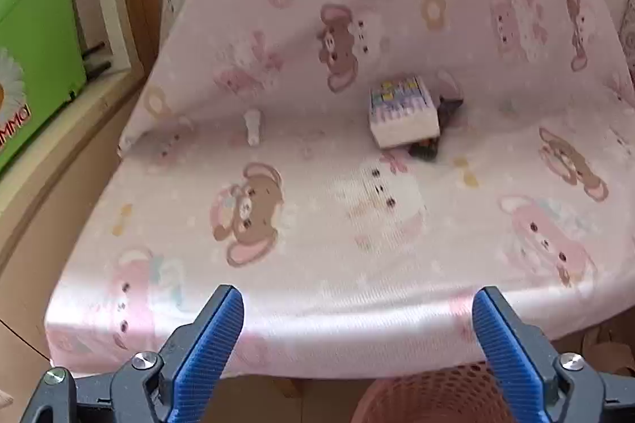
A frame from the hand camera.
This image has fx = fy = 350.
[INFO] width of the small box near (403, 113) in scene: 5.2 cm
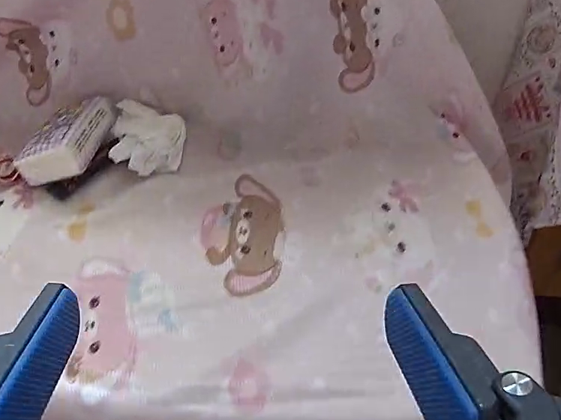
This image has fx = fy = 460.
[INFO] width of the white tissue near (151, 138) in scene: 5.3 cm
